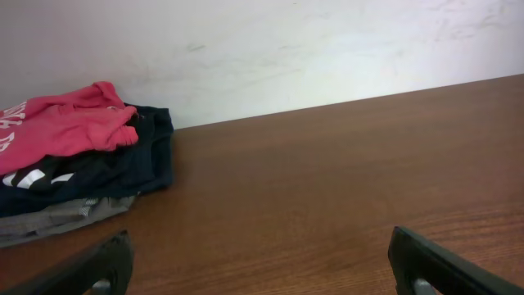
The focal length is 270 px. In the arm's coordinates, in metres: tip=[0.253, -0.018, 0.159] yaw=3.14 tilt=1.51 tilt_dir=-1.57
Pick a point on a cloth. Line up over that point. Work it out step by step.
Cloth: pixel (62, 217)
Where the gripper would land: below the image
Error right in the image ≈ -0.281 m
Error up in the image ≈ 0.192 m
Image right, in the arm's axes = (cos(yaw), sin(yaw)) = (cos(3.14), sin(3.14)) = (-1.000, 0.002)
Image up, in the arm's axes = (-sin(yaw), cos(yaw)) = (-0.002, -1.000)
Move = error right * image right + error up * image up = -0.281 * (-1.000, 0.002) + 0.192 * (-0.002, -1.000) = (0.281, -0.193) m
Target = tip + move = (0.253, -0.018) + (0.281, -0.193) = (0.534, -0.211) m
Distance to move = sqrt(0.281^2 + (-0.193)^2) = 0.341 m
Lined up to begin with (within 0.02 m)? 0.341 >= 0.02, so no
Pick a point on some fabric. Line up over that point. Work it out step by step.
Fabric: pixel (128, 171)
Where the gripper would land: below the image
Error right in the image ≈ -0.203 m
Error up in the image ≈ 0.243 m
Image right, in the arm's axes = (cos(yaw), sin(yaw)) = (cos(3.14), sin(3.14)) = (-1.000, 0.002)
Image up, in the arm's axes = (-sin(yaw), cos(yaw)) = (-0.002, -1.000)
Move = error right * image right + error up * image up = -0.203 * (-1.000, 0.002) + 0.243 * (-0.002, -1.000) = (0.203, -0.243) m
Target = tip + move = (0.253, -0.018) + (0.203, -0.243) = (0.456, -0.261) m
Distance to move = sqrt(0.203^2 + (-0.243)^2) = 0.317 m
Lined up to begin with (within 0.02 m)? 0.317 >= 0.02, so no
